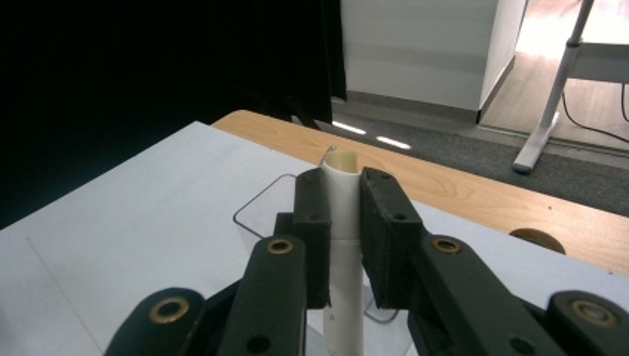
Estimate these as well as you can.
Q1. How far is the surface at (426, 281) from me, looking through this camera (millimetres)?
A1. 64

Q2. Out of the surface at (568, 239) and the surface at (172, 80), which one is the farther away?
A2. surface at (172, 80)

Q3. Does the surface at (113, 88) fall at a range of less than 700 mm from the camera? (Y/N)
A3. N

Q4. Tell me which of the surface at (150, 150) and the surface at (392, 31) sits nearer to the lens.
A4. surface at (150, 150)

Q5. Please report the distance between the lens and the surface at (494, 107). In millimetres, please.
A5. 1702

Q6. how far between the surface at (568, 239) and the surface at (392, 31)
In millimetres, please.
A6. 1509

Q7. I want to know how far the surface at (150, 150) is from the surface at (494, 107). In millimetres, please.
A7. 1728

